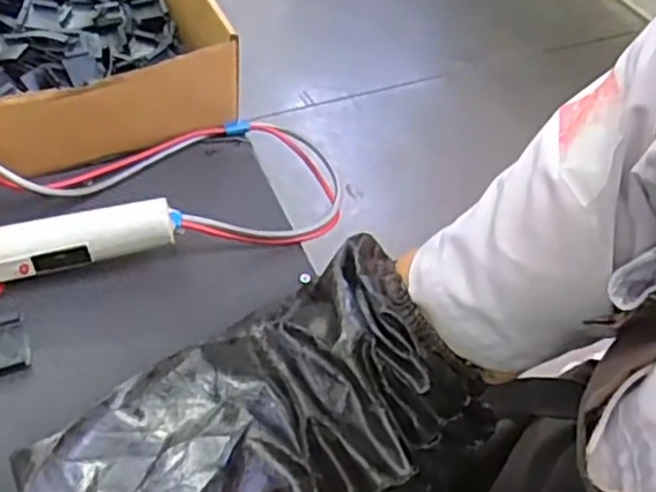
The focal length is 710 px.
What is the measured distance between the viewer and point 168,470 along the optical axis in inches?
12.03

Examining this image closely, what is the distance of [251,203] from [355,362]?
22.5cm

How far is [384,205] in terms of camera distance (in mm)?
1549

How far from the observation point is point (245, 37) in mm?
2223

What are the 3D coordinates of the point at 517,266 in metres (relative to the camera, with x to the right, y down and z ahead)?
(0.081, 0.007, 0.306)

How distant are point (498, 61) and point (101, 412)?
1702mm

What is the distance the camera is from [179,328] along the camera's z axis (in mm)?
427

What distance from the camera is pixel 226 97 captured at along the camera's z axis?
0.510 meters

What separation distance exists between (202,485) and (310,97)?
4.824 ft

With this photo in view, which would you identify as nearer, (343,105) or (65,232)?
(65,232)

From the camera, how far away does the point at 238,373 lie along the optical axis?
0.341m

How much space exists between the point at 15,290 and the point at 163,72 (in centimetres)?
16.8

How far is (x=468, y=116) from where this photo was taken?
5.818 feet

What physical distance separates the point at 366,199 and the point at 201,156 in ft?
3.405

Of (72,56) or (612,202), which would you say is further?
(72,56)

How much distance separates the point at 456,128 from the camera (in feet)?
5.724

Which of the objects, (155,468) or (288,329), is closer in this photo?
(155,468)

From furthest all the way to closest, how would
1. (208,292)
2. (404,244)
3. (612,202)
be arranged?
(404,244), (208,292), (612,202)

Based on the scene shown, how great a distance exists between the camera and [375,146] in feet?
5.437

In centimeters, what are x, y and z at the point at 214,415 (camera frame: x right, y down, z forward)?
(-5.2, 7.4, 32.8)

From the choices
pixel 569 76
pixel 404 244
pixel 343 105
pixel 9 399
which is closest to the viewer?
pixel 9 399

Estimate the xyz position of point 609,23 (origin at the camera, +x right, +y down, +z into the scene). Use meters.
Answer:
(0.822, -0.658, 2.020)

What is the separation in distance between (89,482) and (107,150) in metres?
0.261
